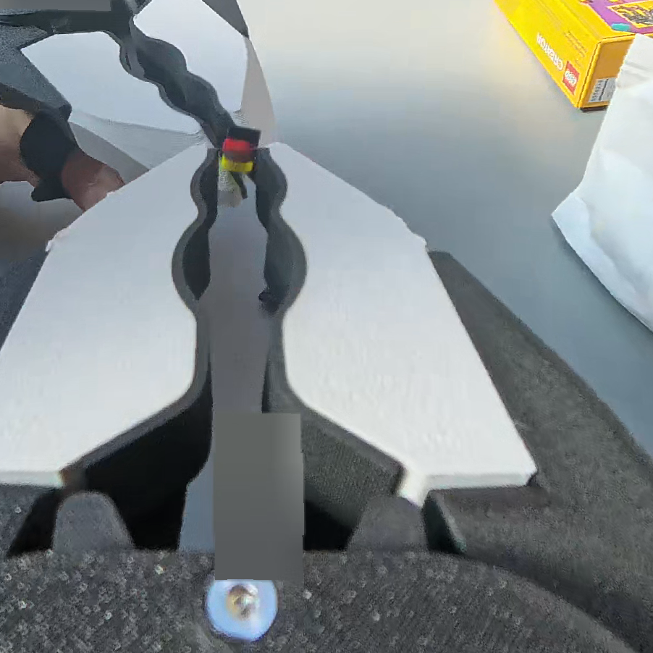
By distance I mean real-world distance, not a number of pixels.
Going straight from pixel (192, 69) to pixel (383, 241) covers 3.9 inches.
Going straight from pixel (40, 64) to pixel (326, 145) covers 8.0 inches.
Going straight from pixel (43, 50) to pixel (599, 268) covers 9.6 inches.
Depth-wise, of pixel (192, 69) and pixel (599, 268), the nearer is pixel (192, 69).
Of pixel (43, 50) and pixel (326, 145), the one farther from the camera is pixel (326, 145).
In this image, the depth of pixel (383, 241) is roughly 3.9 inches.
